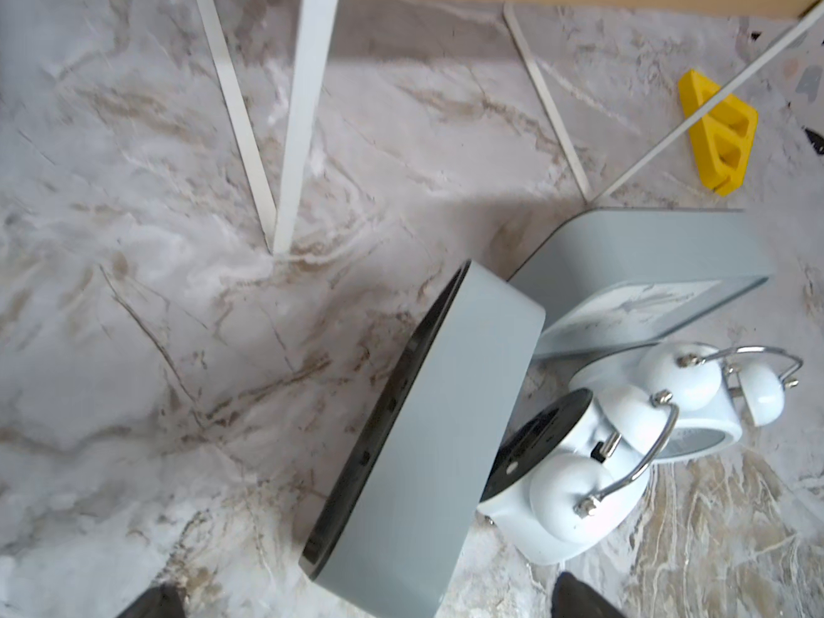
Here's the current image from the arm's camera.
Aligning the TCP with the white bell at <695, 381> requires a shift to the right.
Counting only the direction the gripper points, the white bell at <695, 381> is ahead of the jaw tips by 4.8 in.
